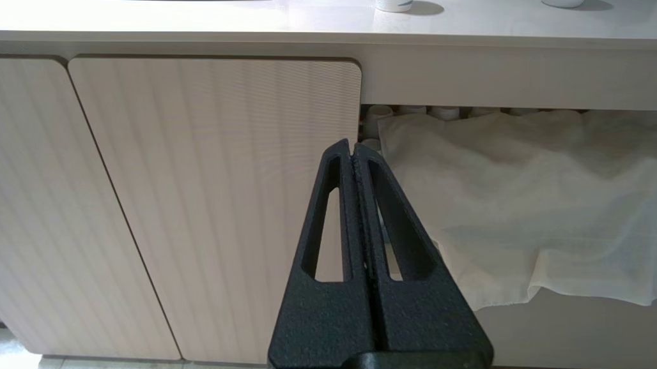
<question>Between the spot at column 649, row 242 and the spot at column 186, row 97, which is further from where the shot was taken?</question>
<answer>the spot at column 649, row 242</answer>
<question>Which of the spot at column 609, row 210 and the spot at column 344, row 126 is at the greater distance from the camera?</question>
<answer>the spot at column 609, row 210</answer>
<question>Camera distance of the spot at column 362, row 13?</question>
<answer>586 millimeters</answer>
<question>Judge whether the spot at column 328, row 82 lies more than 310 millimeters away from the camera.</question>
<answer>yep</answer>
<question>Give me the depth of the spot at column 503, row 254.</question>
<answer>869 millimeters</answer>
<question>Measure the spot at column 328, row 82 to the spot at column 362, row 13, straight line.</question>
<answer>118 millimeters</answer>
